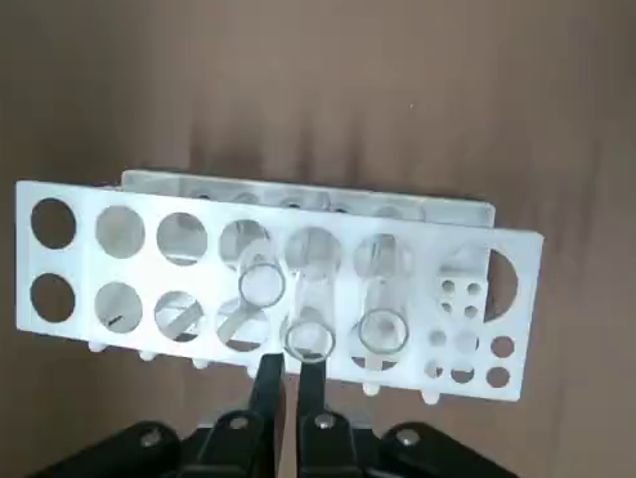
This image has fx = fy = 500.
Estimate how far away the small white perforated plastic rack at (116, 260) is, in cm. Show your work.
Physical size ≈ 21.7 cm
Opposite edges: (18, 261), (532, 309)
Apparent size = √((532 - 18)² + (309 - 261)²) = 516 px
Depth = focal length · physical size / apparent size = 500 · 21.7 / 516 = 21.0 cm
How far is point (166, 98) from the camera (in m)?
0.301
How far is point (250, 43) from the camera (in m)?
0.290
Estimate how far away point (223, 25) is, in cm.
29.0
